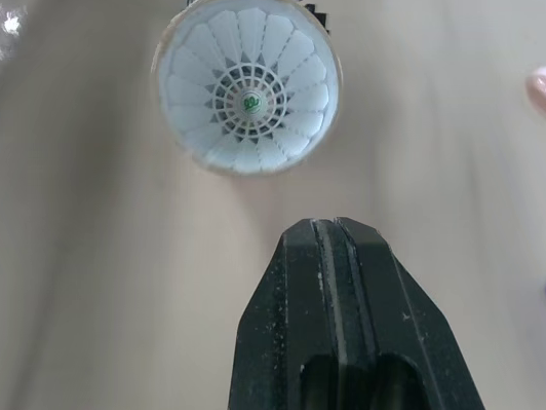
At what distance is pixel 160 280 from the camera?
0.242 meters

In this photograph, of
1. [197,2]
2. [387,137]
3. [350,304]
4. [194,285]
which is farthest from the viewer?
[387,137]

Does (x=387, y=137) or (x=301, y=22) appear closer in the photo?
(x=301, y=22)

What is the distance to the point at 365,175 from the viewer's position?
0.300m

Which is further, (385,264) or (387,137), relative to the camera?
(387,137)

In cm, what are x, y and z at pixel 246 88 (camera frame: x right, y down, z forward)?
(-1.0, -4.6, 16.1)

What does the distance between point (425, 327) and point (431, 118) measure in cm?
30.6

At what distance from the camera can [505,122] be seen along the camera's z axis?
0.348m

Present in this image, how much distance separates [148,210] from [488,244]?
0.243 metres

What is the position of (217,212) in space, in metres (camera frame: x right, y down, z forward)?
(-0.036, 0.005, 0.267)

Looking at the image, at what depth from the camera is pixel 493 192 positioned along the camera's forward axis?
316mm

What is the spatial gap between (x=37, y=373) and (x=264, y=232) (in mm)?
143

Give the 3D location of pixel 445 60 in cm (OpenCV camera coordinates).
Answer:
(16.0, -13.4, 36.3)

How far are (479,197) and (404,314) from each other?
28.7 centimetres

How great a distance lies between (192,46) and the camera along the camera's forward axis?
0.487 feet

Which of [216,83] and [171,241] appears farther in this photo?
[171,241]

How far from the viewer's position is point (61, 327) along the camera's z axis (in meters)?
0.222

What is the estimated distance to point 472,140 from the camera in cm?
33.3

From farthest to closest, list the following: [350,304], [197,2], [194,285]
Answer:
[194,285]
[197,2]
[350,304]

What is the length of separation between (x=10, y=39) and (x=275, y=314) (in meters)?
0.323

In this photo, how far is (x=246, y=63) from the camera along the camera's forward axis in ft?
0.513

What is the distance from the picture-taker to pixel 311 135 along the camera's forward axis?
0.157 m

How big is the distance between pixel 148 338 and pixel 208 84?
14.6cm
